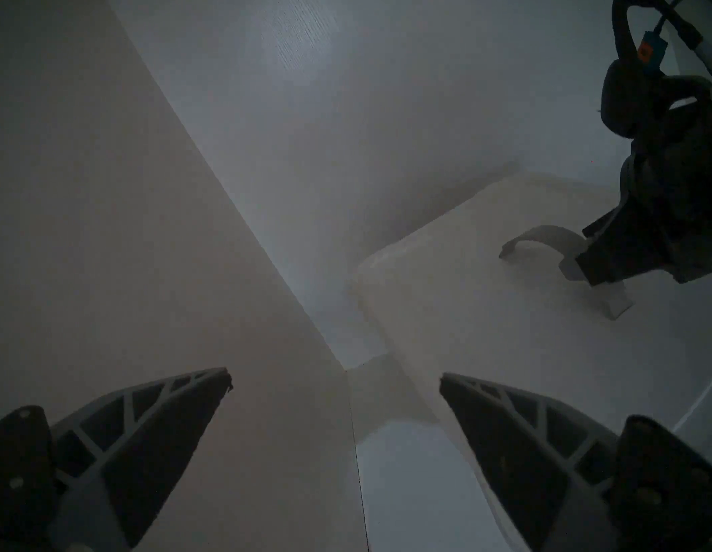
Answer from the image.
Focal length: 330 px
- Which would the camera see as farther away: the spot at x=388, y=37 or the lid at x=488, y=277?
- the spot at x=388, y=37
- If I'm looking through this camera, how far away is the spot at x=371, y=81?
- 49.1 cm
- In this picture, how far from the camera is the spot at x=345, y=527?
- 36.1 cm
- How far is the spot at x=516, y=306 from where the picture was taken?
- 27.3 cm
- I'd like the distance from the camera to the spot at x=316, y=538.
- 29.9 cm
